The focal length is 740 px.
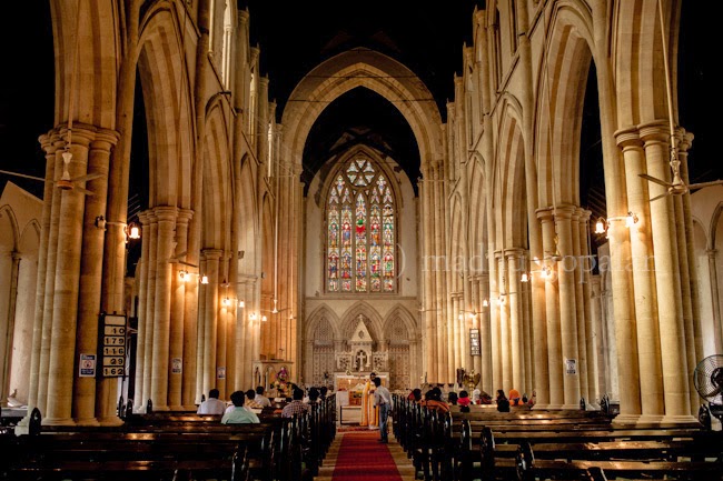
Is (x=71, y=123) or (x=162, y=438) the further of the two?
(x=71, y=123)

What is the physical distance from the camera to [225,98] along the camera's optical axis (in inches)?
810

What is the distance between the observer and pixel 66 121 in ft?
37.3

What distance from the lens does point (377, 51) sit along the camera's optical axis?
35.5 meters

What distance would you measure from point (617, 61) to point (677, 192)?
363cm

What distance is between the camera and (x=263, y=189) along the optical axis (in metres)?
28.3

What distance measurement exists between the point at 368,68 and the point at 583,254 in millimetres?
21774

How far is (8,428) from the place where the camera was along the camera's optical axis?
419 inches

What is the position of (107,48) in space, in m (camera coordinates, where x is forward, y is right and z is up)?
(11.80, -4.03, 3.05)

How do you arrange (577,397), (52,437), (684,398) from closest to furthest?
(52,437) < (684,398) < (577,397)

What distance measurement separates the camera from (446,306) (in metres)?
33.8

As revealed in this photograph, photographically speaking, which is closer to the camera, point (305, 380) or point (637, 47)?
point (637, 47)

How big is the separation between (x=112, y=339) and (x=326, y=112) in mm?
30784

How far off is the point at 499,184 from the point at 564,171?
505 centimetres

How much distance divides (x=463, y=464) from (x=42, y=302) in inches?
278

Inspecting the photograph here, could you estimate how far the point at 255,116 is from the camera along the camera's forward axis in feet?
92.1

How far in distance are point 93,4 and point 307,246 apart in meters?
33.2

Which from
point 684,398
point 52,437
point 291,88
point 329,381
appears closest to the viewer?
point 52,437

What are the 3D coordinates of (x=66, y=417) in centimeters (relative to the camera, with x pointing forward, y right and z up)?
(1070, -425, -255)

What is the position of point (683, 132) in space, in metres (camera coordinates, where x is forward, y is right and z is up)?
(11.05, 4.78, 1.60)

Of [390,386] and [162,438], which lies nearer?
[162,438]

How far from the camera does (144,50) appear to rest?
607 inches

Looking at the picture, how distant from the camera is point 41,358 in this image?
35.4 feet
